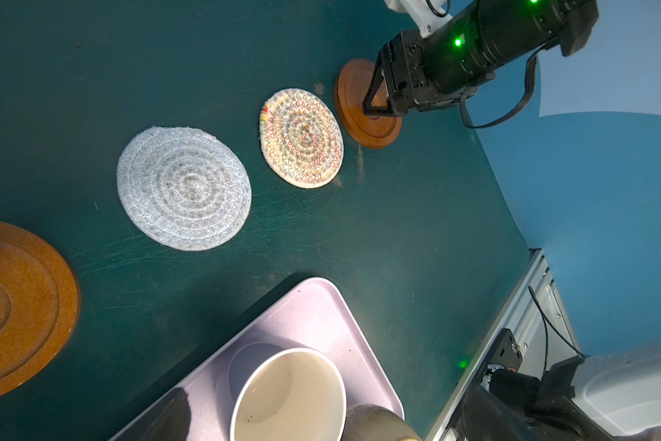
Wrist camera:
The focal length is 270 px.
Aim at the grey-white coaster seen at (184, 188) image vertical direction: up
the grey-white coaster seen at (184, 188) lateral side: left
the grey-white coaster seen at (184, 188) depth (from camera) (centimetres): 24.2
